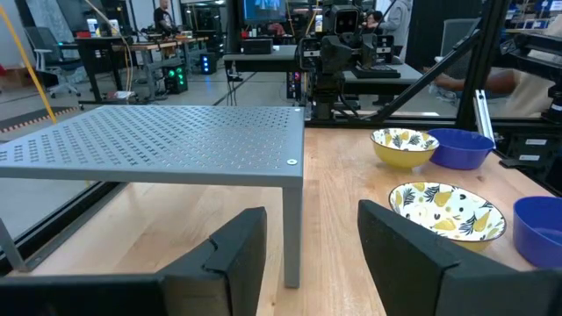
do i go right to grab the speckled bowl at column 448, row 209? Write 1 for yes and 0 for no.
1

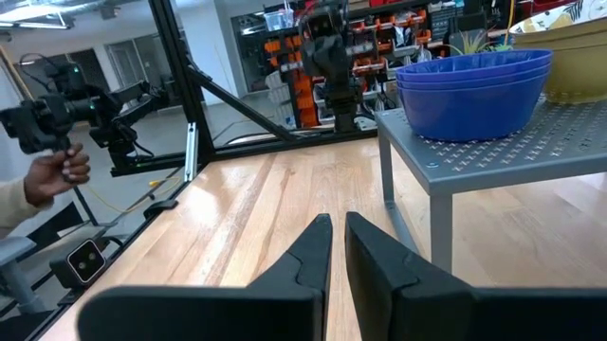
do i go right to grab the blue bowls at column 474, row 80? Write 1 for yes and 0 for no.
1

